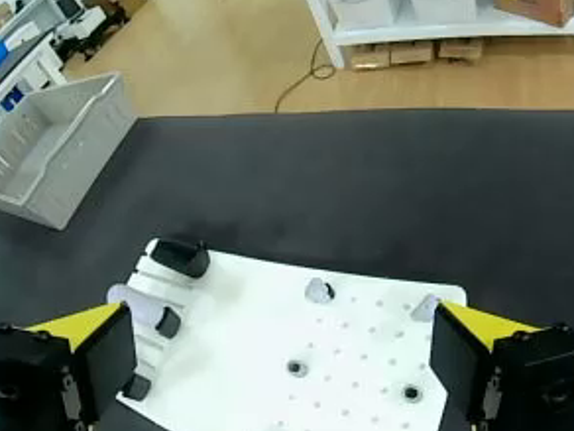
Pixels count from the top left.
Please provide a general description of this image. A gripper with black and yellow fingers is positioned over a dark work surface holding a white board with small items on it and a grey plastic crate, with a white shelf in the background.
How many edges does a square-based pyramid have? Eight
How far into the scene is the board at (341, 357), counting from the camera? 26.9 centimeters
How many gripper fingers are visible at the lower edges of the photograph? Two
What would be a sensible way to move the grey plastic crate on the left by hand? Hold it by the rim and keep it level.
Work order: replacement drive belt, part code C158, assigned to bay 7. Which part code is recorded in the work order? C158
